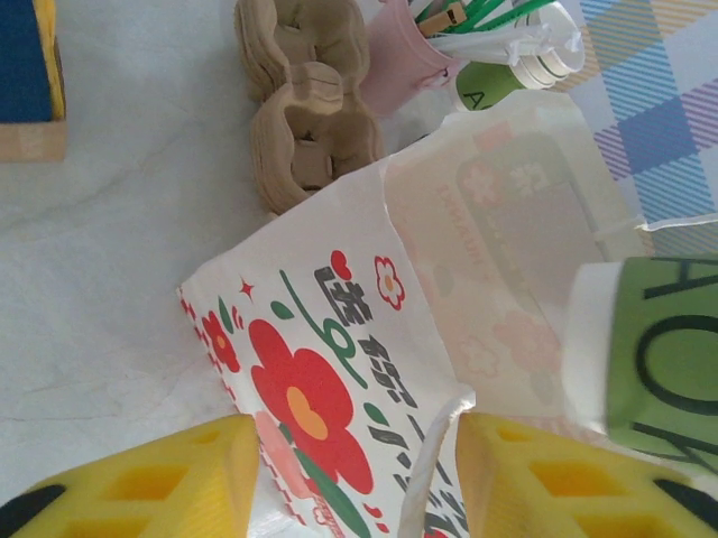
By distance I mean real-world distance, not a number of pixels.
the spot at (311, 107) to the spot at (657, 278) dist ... 28.5cm
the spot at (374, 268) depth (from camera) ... 14.2cm
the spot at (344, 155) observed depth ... 38.9cm
